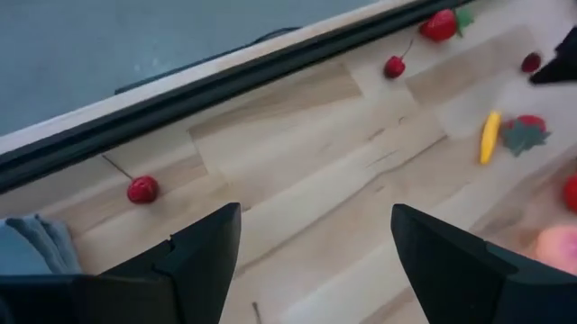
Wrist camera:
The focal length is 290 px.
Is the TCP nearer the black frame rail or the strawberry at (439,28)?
The black frame rail.
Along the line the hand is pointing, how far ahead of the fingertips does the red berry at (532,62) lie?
27.4 cm.
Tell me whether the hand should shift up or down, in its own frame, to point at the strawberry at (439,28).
Up.
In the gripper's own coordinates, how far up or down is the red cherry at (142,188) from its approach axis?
Down 3.6 cm.
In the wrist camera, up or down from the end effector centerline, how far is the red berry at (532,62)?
Up 5.3 cm.
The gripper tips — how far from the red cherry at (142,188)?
16.3 cm.
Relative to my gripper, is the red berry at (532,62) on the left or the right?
Right.
